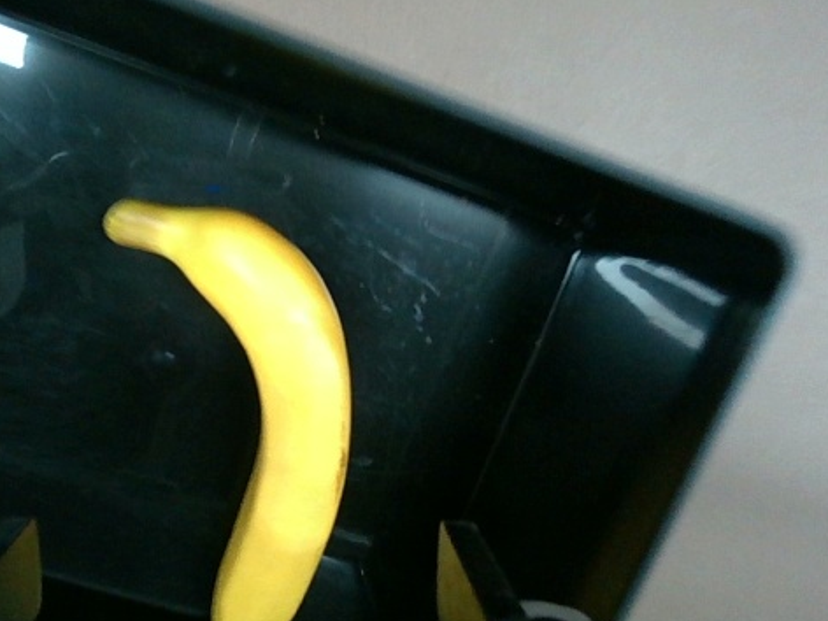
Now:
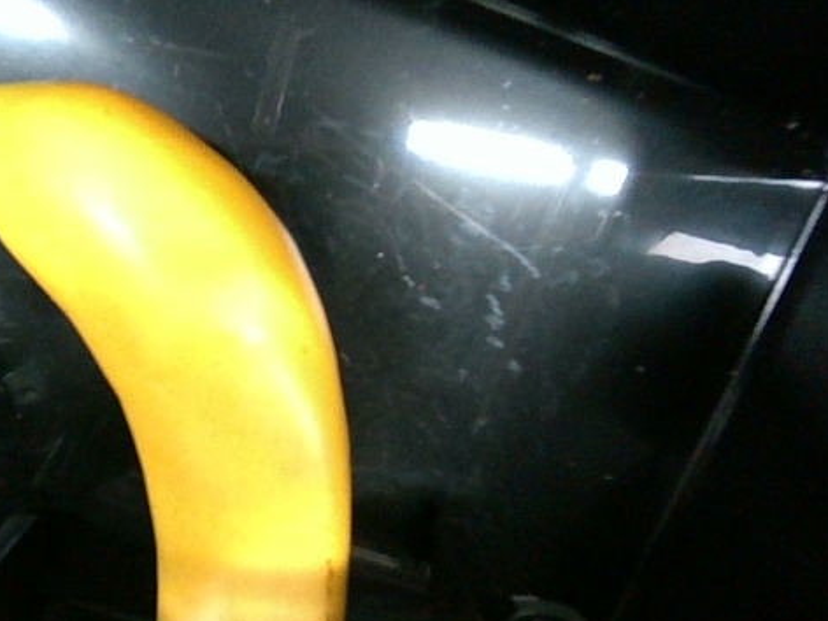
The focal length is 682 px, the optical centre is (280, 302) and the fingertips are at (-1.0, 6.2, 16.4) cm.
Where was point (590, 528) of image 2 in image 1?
[469, 423]
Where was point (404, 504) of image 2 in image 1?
[374, 412]
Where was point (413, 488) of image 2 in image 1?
[379, 403]
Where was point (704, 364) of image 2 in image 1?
[523, 338]
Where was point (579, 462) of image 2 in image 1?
[463, 389]
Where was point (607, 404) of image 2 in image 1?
[476, 359]
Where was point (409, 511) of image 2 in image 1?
[377, 415]
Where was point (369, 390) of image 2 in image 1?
[356, 353]
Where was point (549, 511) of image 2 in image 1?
[448, 415]
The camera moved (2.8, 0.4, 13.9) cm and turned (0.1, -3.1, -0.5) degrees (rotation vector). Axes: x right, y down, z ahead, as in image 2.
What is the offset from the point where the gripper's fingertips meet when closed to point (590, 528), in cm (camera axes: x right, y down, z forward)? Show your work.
Match in image 1: (469, 423)
Lens distortion: small
Without the rotation = (469, 423) rotated by (-0.1, 3.1, 0.5) degrees = (508, 428)
Parallax in y = 428 - 528 = -100 px
Pixels from centre = 428 - 302 = 126 px
Depth = (focal length * move down - pixels from centre * move ahead) / parallax = (682 * 0.4 - 126 * 13.9) / (-100) = (272.8 - 1751.4) / (-100) = -1478.6 / (-100) = 14.8 cm
Right of the camera = (x - centre x) * depth / focal length = (590 - 280) * 14.8 / 682 = 6.7 cm
Down from the camera = (y - centre y) * depth / focal length = (528 - 302) * 14.8 / 682 = 4.9 cm
Offset = (right, down, depth) - fingertips = (6.7, 4.9, 14.8) - (-1.0, 6.2, 16.4) = (7.7, -1.3, -1.6) cm
Would closing now pinch that exact spot? no
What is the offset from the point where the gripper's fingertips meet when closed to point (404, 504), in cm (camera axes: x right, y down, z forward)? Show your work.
Match in image 1: (374, 412)
Lens distortion: small
Without the rotation = (374, 412) rotated by (-0.1, 3.1, 0.5) degrees = (411, 415)
Parallax in y = 415 - 504 = -89 px
Pixels from centre = 415 - 302 = 113 px
Depth = (focal length * move down - pixels from centre * move ahead) / parallax = (682 * 0.4 - 113 * 13.9) / (-89) = (272.8 - 1570.7) / (-89) = -1297.9 / (-89) = 14.6 cm
Right of the camera = (x - centre x) * depth / focal length = (404 - 280) * 14.6 / 682 = 2.7 cm
Down from the camera = (y - centre y) * depth / focal length = (504 - 302) * 14.6 / 682 = 4.3 cm
Offset = (right, down, depth) - fingertips = (2.7, 4.3, 14.6) - (-1.0, 6.2, 16.4) = (3.7, -1.9, -1.8) cm
Would closing now pinch that exact spot? no
